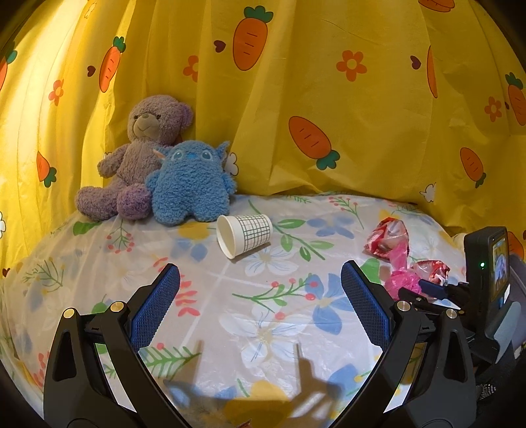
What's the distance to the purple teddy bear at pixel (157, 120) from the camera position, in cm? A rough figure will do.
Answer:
43
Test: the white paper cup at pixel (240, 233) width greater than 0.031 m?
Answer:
Yes.
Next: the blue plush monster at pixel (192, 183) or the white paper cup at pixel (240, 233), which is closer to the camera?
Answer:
white paper cup
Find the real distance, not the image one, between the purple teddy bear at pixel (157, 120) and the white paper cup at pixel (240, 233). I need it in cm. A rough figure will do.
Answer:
38
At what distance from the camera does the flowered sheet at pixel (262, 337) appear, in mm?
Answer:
195
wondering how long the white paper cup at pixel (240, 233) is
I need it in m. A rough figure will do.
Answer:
0.09
